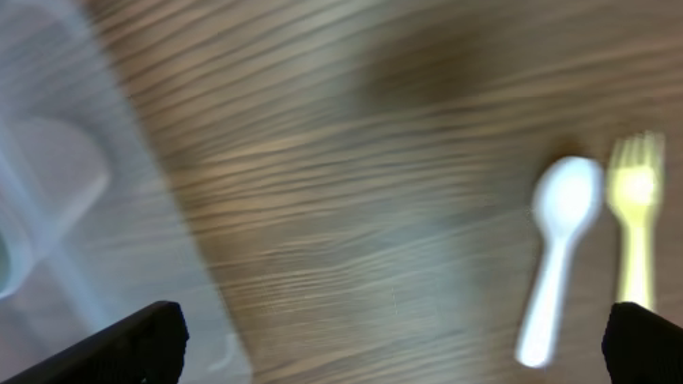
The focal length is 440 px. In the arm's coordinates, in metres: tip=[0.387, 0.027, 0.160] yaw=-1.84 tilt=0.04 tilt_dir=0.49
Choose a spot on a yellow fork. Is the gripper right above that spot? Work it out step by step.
Yellow fork: pixel (634, 173)
Where the gripper would land: (398, 113)
Offset right in the picture ≈ 0.133 m
Offset up in the picture ≈ -0.031 m
Picture right, in the arm's axes = (cos(yaw), sin(yaw)) = (cos(-1.84), sin(-1.84)) = (-0.266, -0.964)
Picture up, in the arm's axes = (-sin(yaw), cos(yaw)) = (0.964, -0.266)
Move = offset right × picture right + offset up × picture up = 0.133 × (-0.266, -0.964) + (-0.031) × (0.964, -0.266) = (-0.065, -0.120) m
Goal = tip + move = (0.387, 0.027) + (-0.065, -0.120) = (0.322, -0.093) m
Distance to move = √((-0.065)² + (-0.120)²) = 0.136 m
Lined up (within 0.02 m)? 0.136 ≥ 0.02, so no
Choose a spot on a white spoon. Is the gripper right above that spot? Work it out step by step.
White spoon: pixel (565, 206)
Where the gripper would land: (398, 113)
Offset right in the picture ≈ 0.096 m
Offset up in the picture ≈ -0.050 m
Picture right, in the arm's axes = (cos(yaw), sin(yaw)) = (cos(-1.84), sin(-1.84)) = (-0.266, -0.964)
Picture up, in the arm's axes = (-sin(yaw), cos(yaw)) = (0.964, -0.266)
Move = offset right × picture right + offset up × picture up = 0.096 × (-0.266, -0.964) + (-0.050) × (0.964, -0.266) = (-0.074, -0.079) m
Goal = tip + move = (0.387, 0.027) + (-0.074, -0.079) = (0.313, -0.052) m
Distance to move = √((-0.074)² + (-0.079)²) = 0.108 m
Lined up (within 0.02 m)? 0.108 ≥ 0.02, so no
